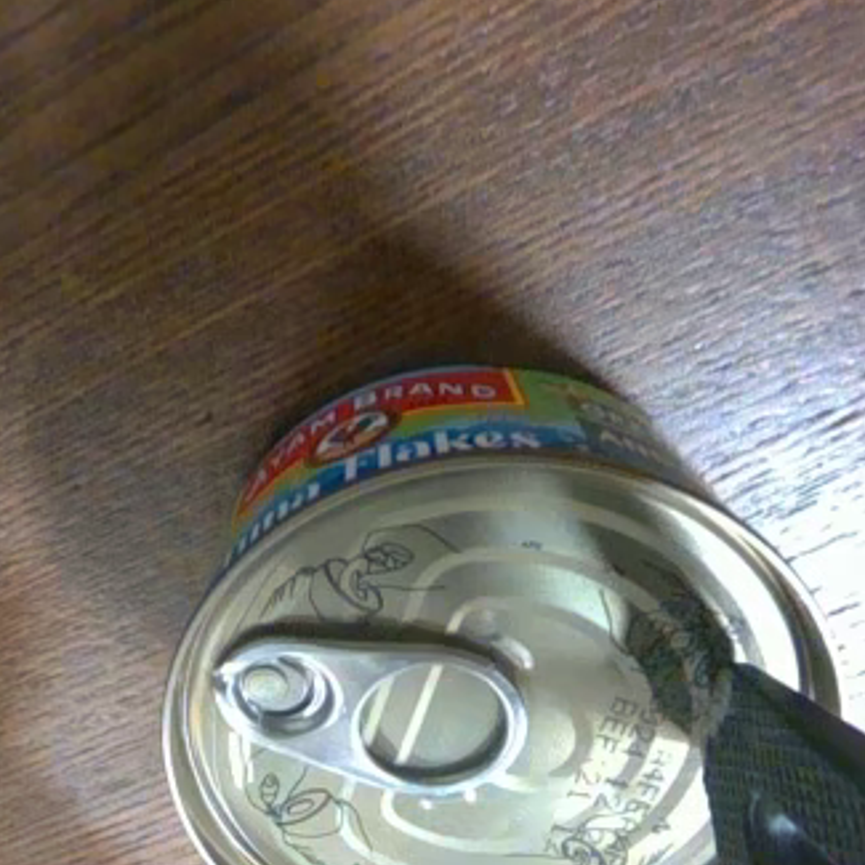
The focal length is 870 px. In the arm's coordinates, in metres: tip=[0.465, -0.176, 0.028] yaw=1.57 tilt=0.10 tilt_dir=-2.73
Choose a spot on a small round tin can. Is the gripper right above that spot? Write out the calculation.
Small round tin can: pixel (491, 594)
Going straight down, the gripper lands at: (307, 698)
Error right in the picture ≈ 0.020 m
Error up in the picture ≈ 0.013 m
Picture right, in the arm's axes = (cos(yaw), sin(yaw)) = (cos(1.57), sin(1.57)) = (0.001, 1.000)
Picture up, in the arm's axes = (-sin(yaw), cos(yaw)) = (-1.000, 0.001)
Move = error right × picture right + error up × picture up = 0.020 × (0.001, 1.000) + 0.013 × (-1.000, 0.001) = (-0.013, 0.020) m
Goal = tip + move = (0.465, -0.176) + (-0.013, 0.020) = (0.452, -0.156) m
Length of the move = √((-0.013)² + 0.020²) = 0.024 m
Lined up (within 0.02 m)? 0.024 ≥ 0.02, so no
